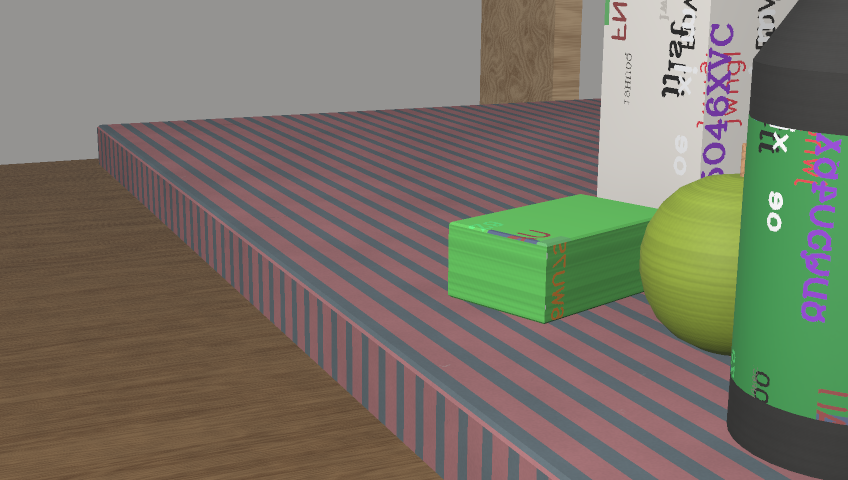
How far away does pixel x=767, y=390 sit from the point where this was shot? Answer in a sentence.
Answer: The depth is 300mm.
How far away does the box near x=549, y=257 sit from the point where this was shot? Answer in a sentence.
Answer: The depth is 405mm.
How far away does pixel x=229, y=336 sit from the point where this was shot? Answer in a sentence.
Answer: The depth is 2535mm.
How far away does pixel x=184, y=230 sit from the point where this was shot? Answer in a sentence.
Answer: The depth is 631mm.
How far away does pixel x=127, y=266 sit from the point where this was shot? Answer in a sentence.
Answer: The depth is 3072mm.
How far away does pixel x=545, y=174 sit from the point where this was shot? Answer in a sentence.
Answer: The depth is 677mm.
